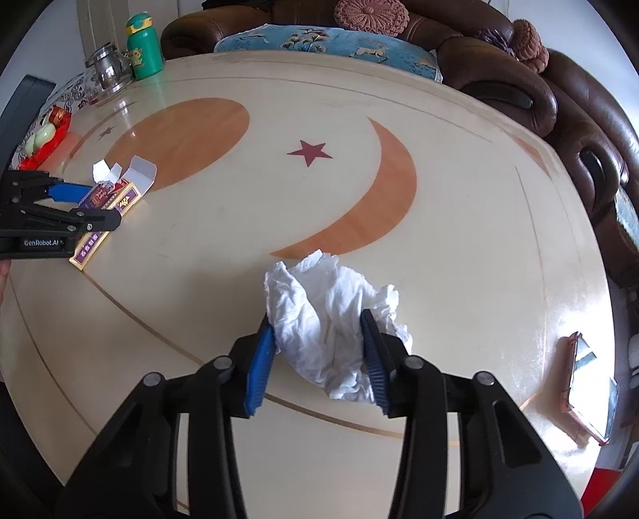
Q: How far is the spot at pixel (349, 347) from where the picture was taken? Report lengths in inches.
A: ~3.7 inches
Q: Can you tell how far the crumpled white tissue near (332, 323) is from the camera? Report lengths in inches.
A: ~3.9 inches
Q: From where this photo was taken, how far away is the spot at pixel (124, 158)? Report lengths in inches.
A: ~8.1 inches
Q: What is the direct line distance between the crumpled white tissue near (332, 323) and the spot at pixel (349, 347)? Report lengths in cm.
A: ~1.2 centimeters
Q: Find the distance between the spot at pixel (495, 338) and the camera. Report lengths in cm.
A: ~13.3 centimeters
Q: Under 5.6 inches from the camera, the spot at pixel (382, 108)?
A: No
